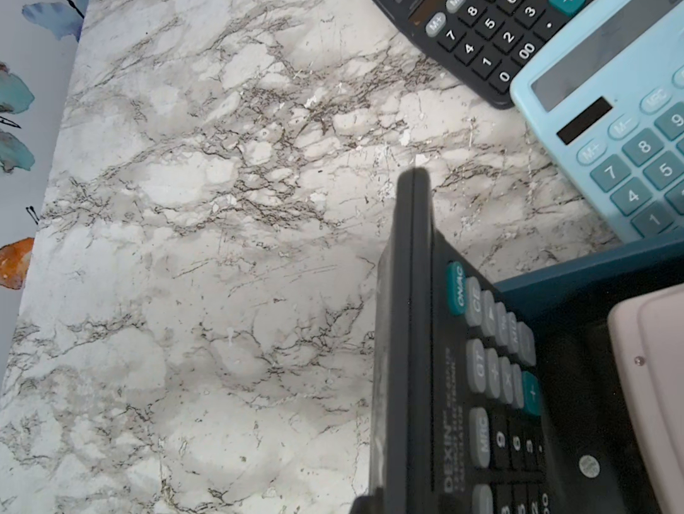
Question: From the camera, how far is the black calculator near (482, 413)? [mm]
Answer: I'd say 121 mm.

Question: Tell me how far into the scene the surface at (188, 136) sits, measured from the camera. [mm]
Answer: Somewhere near 431 mm.

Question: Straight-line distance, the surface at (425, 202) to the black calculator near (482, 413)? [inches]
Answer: Somewhere around 2.5 in.

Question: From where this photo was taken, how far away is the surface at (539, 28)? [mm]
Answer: Close to 264 mm.

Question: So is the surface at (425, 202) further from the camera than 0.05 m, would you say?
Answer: yes

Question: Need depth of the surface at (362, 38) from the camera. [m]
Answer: Roughly 0.363 m from the viewpoint.

